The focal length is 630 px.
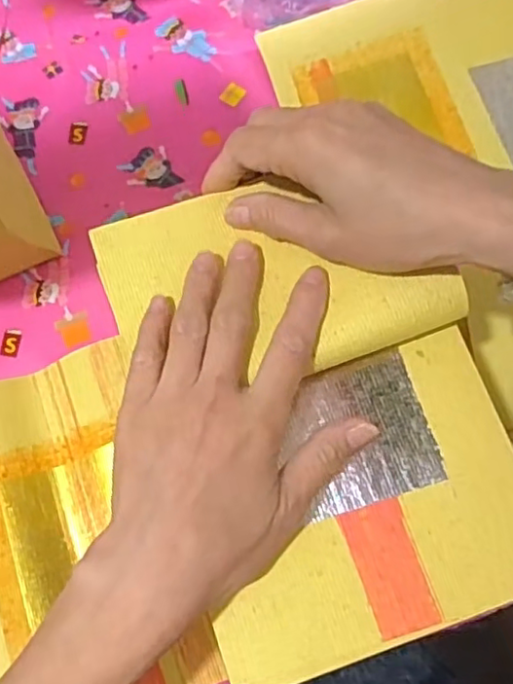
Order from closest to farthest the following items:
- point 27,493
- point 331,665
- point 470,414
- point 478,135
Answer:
point 331,665
point 470,414
point 27,493
point 478,135

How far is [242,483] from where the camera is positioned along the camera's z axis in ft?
0.854

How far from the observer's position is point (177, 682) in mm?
366

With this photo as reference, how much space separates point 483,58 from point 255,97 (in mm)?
198

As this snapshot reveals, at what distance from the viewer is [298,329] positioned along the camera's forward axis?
28.8 cm

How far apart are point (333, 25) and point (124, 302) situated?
392mm

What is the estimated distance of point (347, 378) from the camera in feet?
1.043

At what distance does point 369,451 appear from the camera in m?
0.306

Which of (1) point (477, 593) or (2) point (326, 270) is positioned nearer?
(1) point (477, 593)

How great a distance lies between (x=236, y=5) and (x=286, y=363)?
0.452 meters

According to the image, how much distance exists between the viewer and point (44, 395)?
426 millimetres

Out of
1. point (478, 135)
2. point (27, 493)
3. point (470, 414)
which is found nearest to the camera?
point (470, 414)

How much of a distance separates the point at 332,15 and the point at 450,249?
400mm

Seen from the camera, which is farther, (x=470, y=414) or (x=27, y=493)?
(x=27, y=493)

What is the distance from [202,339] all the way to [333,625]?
141 millimetres

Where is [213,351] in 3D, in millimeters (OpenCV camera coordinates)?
(-20, 5, 286)

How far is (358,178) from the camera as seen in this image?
27.4 cm

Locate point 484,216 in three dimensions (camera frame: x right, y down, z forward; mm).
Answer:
(90, -49, 265)

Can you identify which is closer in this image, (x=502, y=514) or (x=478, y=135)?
(x=502, y=514)

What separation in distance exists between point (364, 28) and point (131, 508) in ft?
1.642

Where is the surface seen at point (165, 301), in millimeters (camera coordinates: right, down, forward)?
(-45, -20, 312)

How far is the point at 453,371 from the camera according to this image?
31.9cm

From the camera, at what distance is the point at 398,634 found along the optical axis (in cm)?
27.5
